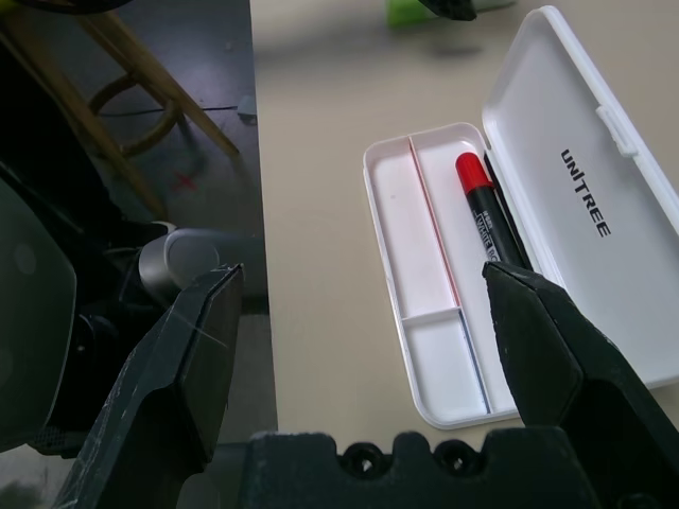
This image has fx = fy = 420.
How far is the point at x=399, y=233 beyond the point at x=551, y=251 as seen from the camera? -> 4.4 centimeters
How far does the point at x=639, y=146 lie from the point of view of this shot? -> 17.2 centimeters
Could you figure out which of the point at x=413, y=200 and the point at x=215, y=102 is farther away? -> the point at x=215, y=102
Need depth of the point at x=605, y=66 from the camera. -> 31.3 centimeters
